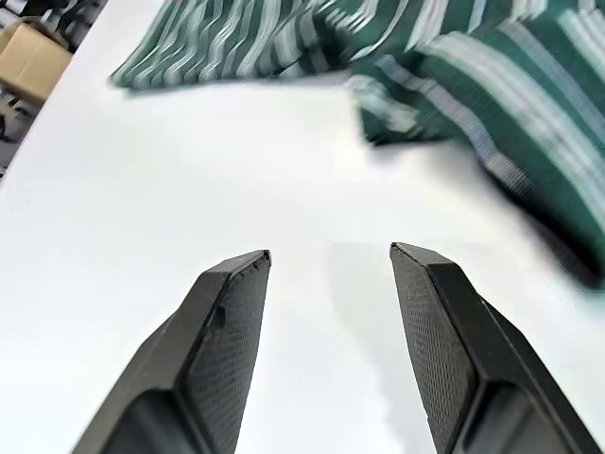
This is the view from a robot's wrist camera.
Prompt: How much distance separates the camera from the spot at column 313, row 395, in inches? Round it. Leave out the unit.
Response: 5

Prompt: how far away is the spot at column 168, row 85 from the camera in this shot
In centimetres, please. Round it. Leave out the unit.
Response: 29

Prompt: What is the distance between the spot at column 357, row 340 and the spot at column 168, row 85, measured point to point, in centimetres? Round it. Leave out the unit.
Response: 31

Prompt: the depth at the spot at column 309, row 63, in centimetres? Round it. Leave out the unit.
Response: 20

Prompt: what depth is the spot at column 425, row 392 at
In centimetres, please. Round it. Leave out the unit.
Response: 7

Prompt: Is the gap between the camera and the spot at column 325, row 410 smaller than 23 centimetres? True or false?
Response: True.

